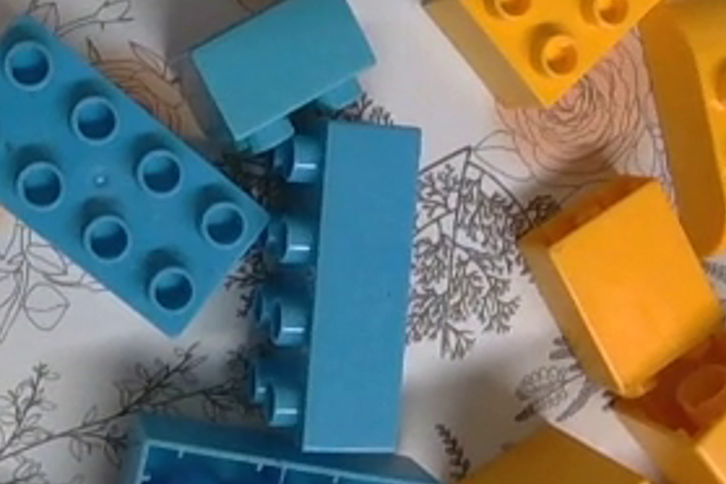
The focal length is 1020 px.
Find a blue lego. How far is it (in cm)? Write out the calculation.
Location: (100, 173)
Opposite edges: (47, 241), (150, 114)
Apparent span = √((150 - 47)² + (241 - 114)²) = 164 px
True span ≈ 3.1 cm
Depth = focal length × true span / apparent span = 1020 × 3.1 / 164 = 19.3 cm
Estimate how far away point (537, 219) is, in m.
0.24
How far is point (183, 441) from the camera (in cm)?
19.8
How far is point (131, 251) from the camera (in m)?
0.20
